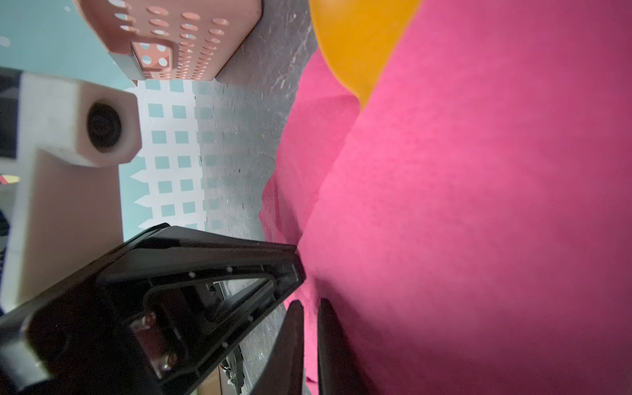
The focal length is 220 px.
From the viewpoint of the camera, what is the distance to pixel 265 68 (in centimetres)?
13.8

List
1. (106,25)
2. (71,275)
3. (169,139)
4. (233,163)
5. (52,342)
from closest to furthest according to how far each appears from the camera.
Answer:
(52,342) → (71,275) → (106,25) → (233,163) → (169,139)

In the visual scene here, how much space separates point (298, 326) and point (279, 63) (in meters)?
0.117

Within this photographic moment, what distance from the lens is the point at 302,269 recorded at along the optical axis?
107mm

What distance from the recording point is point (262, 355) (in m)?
0.219

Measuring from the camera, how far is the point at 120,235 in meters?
0.121

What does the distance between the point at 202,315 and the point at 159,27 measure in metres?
0.158

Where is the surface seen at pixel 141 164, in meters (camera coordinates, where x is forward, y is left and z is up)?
(0.552, 0.421, 0.058)

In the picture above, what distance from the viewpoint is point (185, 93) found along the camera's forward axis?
0.574m

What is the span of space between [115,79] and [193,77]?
40.9cm

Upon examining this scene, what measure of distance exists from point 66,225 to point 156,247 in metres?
0.034

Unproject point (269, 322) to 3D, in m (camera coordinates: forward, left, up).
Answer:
(0.189, 0.035, -0.106)

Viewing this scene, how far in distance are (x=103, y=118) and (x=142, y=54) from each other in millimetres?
95

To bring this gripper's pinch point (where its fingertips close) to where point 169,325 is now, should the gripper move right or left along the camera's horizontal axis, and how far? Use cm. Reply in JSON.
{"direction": "left", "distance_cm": 6.3}

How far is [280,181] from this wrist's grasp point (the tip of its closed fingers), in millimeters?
68

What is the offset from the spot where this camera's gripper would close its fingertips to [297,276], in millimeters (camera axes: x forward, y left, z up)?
(11, 5, 12)

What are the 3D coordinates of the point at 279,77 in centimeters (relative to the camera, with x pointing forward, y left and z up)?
(12.3, 1.7, 5.8)

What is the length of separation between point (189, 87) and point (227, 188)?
0.433 meters

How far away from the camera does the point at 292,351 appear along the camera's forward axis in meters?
0.067

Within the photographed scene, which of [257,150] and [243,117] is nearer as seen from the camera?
[257,150]

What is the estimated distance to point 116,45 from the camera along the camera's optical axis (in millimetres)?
134

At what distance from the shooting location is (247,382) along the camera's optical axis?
317 mm

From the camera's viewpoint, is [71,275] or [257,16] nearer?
[71,275]

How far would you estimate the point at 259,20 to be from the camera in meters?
0.138

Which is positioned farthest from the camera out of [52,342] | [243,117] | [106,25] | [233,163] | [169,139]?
[169,139]

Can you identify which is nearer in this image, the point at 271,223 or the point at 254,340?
the point at 271,223

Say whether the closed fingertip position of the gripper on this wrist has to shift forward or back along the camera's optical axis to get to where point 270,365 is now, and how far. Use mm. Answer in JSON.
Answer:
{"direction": "back", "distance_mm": 32}
